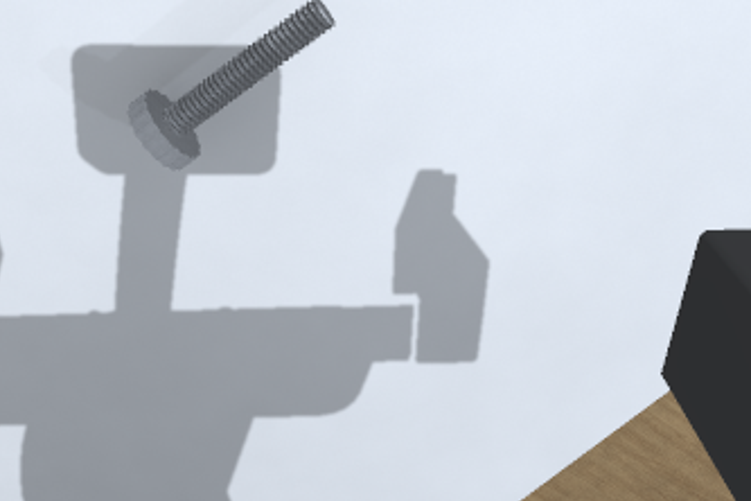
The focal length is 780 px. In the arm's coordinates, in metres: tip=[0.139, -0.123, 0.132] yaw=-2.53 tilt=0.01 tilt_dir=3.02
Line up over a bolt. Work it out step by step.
Bolt: pixel (179, 118)
Where the gripper would land: (253, 33)
Gap right in the image: about -0.018 m
Gap up in the image: about -0.015 m
Image right, in the arm's axes = (cos(yaw), sin(yaw)) = (cos(-2.53), sin(-2.53)) = (-0.819, -0.574)
Image up, in the arm's axes = (-sin(yaw), cos(yaw)) = (0.574, -0.819)
Move = gap right * image right + gap up * image up = -0.018 * (-0.819, -0.574) + (-0.015) * (0.574, -0.819) = (0.006, 0.023) m
Target = tip + move = (0.139, -0.123) + (0.006, 0.023) = (0.145, -0.100) m
Distance to move = sqrt(0.006^2 + 0.023^2) = 0.024 m
Lined up already (within 0.02 m)? 0.024 >= 0.02, so no
